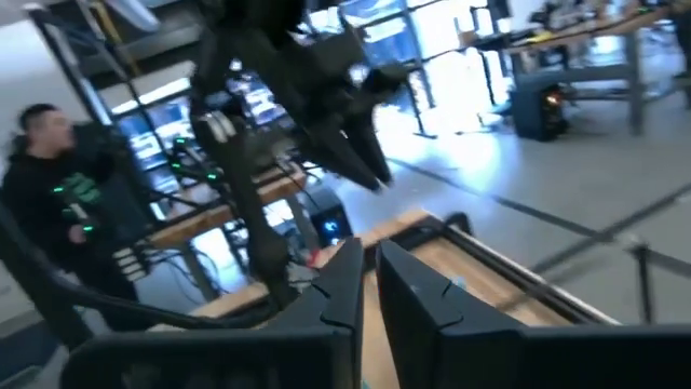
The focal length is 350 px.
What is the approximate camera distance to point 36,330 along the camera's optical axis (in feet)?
6.349

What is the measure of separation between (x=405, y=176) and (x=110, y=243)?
282.5 centimetres

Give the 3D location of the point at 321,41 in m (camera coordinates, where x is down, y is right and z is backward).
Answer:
(-0.130, -0.020, -0.301)

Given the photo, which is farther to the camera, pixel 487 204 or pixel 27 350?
pixel 487 204

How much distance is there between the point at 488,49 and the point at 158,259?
12.947 feet

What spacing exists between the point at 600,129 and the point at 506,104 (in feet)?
3.653

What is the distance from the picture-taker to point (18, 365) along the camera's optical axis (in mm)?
1666

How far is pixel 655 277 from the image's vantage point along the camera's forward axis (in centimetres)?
159.4

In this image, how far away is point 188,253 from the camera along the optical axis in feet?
5.531

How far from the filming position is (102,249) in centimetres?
168.5

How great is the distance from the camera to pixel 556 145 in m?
3.261

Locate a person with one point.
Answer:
[54, 174]

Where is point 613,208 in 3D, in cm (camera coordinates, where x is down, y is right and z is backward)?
(8.9, 167.0, -215.5)

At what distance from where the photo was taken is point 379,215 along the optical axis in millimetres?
3148

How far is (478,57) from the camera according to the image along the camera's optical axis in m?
4.284

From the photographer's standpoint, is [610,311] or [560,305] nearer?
[560,305]

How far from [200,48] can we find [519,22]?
426.8 cm

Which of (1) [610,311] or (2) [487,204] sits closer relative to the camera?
(1) [610,311]
